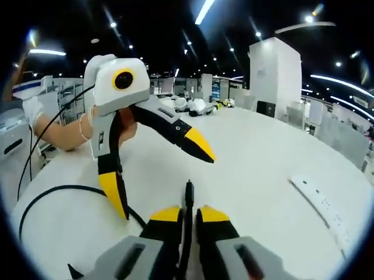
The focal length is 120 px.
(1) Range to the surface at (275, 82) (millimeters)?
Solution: 1823
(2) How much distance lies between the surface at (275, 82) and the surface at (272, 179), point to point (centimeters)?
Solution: 276.6
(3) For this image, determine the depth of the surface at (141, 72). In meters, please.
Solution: 0.120
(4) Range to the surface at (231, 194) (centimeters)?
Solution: 14.3
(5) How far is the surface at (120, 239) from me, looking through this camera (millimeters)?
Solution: 80
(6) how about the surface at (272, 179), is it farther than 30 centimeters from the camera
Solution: No
